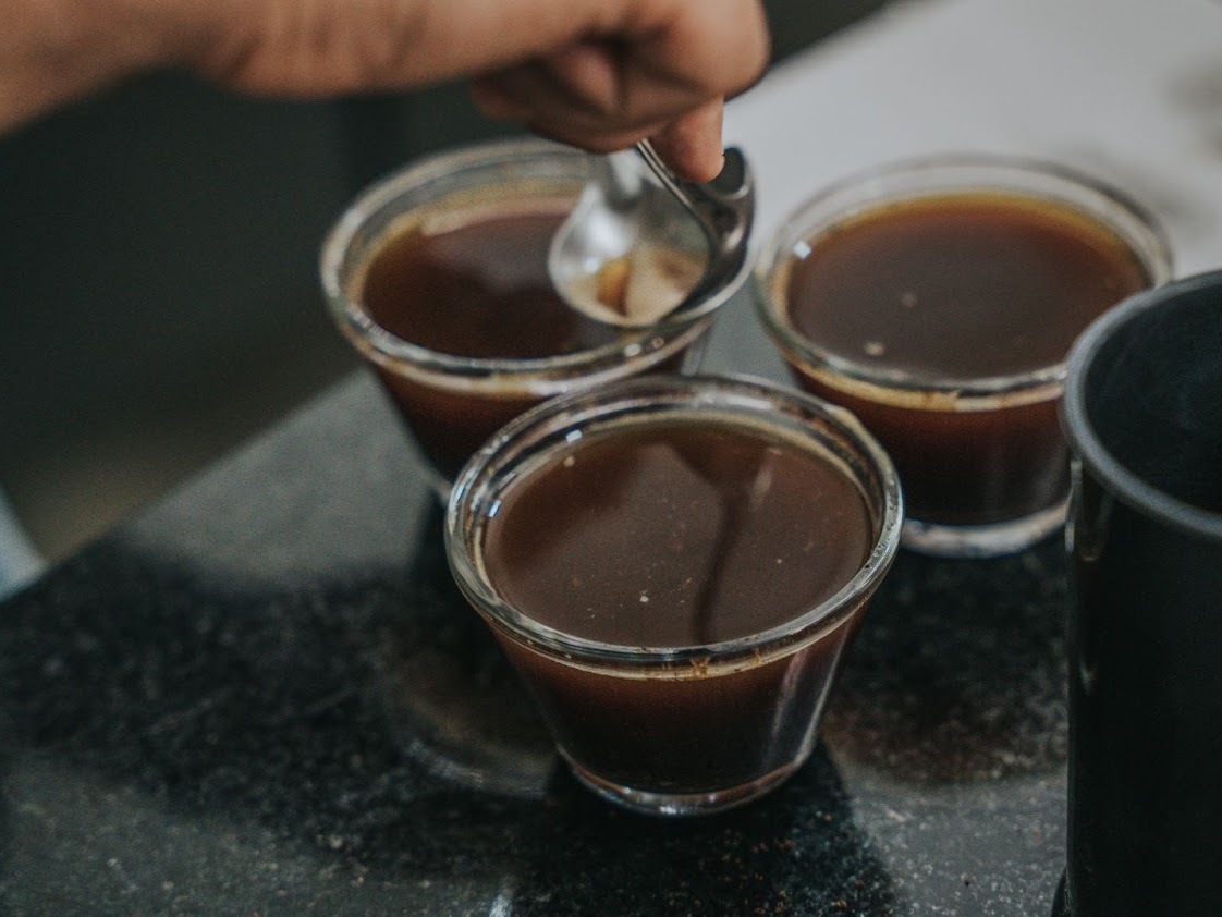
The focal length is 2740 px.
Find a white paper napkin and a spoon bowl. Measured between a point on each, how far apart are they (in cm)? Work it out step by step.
White paper napkin: pixel (1138, 101), depth ≈ 72.6 cm
Spoon bowl: pixel (655, 241), depth ≈ 54.8 cm
Difference across the image ≈ 12.7 cm
Depth difference = 72.6 − 54.8 = 17.8 cm
Straight-line distance = √(difference across the image² + depth difference²) = √(12.7² + 17.8²) = 21.9 cm
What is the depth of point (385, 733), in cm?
50.9
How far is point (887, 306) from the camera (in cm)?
55.5
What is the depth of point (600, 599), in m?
0.47
